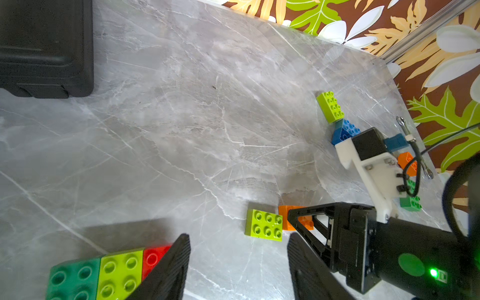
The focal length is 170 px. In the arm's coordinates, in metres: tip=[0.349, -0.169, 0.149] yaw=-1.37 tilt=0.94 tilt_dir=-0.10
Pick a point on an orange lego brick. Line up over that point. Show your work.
Orange lego brick: pixel (287, 226)
Where the gripper would land: (198, 234)
Offset right in the image ≈ 0.121 m
Offset up in the image ≈ 0.009 m
Image right, in the arm's axes = (cos(yaw), sin(yaw)) = (cos(-1.37), sin(-1.37)) = (0.199, -0.980)
Image up, in the arm's axes = (-sin(yaw), cos(yaw)) = (0.980, 0.199)
Move = offset right × image right + offset up × image up = 0.121 × (0.199, -0.980) + 0.009 × (0.980, 0.199) = (0.033, -0.117) m
New position = tip + move = (0.349, -0.169) + (0.033, -0.117) = (0.382, -0.286) m
Length of the move = √(0.033² + (-0.117)²) = 0.122 m
Already lined up (within 0.02 m)? 0.122 ≥ 0.02, so no
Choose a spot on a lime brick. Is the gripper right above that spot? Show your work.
Lime brick: pixel (264, 223)
Where the gripper would land: (198, 234)
Offset right in the image ≈ 0.083 m
Offset up in the image ≈ 0.013 m
Image right, in the arm's axes = (cos(yaw), sin(yaw)) = (cos(-1.37), sin(-1.37)) = (0.199, -0.980)
Image up, in the arm's axes = (-sin(yaw), cos(yaw)) = (0.980, 0.199)
Move = offset right × image right + offset up × image up = 0.083 × (0.199, -0.980) + 0.013 × (0.980, 0.199) = (0.029, -0.079) m
New position = tip + move = (0.349, -0.169) + (0.029, -0.079) = (0.378, -0.248) m
Length of the move = √(0.029² + (-0.079)²) = 0.084 m
Lined up (within 0.02 m)? 0.084 ≥ 0.02, so no
